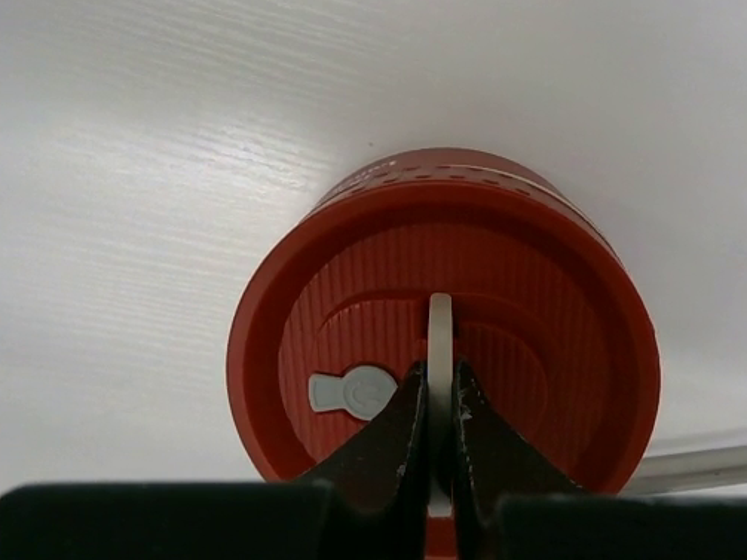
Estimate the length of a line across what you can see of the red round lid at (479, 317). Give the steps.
True span ~ 10.9 cm
Edge pixels: (238, 309), (649, 324)
Span in pixels = sqrt((649 - 238)**2 + (324 - 309)**2) = 411 px
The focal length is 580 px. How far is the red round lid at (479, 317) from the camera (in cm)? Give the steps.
Distance = focal length * true span / span in pixels = 580 * 10.9 / 411 = 15.4 cm
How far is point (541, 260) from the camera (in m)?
0.15
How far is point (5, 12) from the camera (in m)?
0.17
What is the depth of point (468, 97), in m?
0.19
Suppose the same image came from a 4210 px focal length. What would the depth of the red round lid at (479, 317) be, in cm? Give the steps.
Distance = focal length * true span / span in pixels = 4210 * 10.9 / 411 = 111.7 cm
